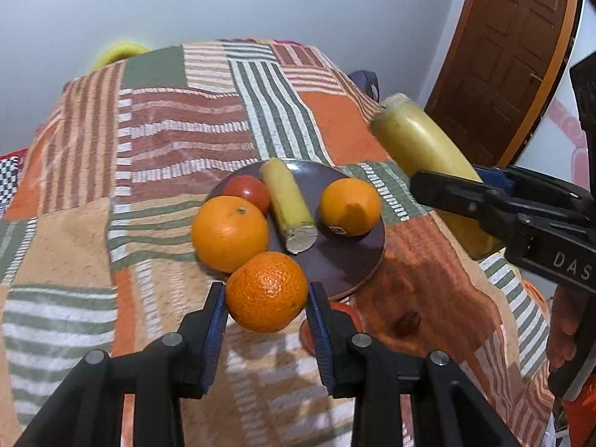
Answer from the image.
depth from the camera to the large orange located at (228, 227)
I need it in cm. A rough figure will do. Estimated at 20 centimetres.
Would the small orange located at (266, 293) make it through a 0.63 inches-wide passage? No.
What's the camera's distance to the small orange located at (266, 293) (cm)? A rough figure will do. Maybe 10 centimetres.
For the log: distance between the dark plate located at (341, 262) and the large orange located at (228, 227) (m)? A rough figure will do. About 0.12 metres.
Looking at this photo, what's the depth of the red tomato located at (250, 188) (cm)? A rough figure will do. Somewhere near 26 centimetres.
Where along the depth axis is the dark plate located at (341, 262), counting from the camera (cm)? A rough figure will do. Somewhere near 25 centimetres.
